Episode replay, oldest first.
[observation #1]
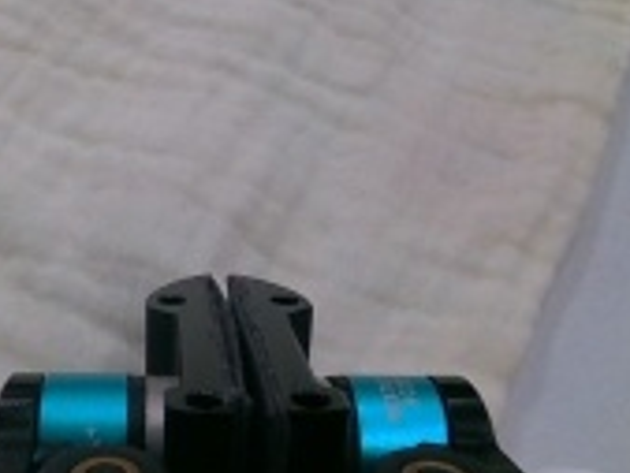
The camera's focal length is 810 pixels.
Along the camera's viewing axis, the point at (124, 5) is 153 millimetres out.
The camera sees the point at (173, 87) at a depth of 144 millimetres.
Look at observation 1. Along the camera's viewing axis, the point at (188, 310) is 92 millimetres out.
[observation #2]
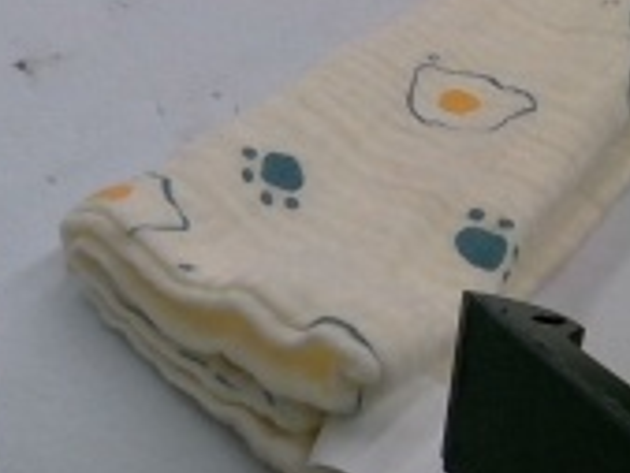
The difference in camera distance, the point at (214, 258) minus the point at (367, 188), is -27 millimetres.
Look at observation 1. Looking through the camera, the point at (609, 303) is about 140 millimetres away.
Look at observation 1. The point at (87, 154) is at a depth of 131 millimetres.
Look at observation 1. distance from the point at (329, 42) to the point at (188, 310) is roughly 82 millimetres
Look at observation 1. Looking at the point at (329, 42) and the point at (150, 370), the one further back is the point at (329, 42).
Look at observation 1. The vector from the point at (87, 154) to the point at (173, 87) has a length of 22 millimetres.
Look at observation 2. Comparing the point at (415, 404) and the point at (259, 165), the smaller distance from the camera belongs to the point at (415, 404).
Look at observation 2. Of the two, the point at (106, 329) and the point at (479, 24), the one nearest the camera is the point at (106, 329).
